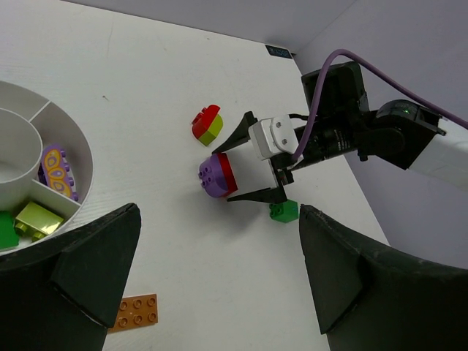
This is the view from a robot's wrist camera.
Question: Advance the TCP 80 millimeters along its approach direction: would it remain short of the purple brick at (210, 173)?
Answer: Yes

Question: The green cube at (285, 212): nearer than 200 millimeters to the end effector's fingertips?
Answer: No

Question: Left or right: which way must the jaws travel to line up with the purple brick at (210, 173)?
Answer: Left

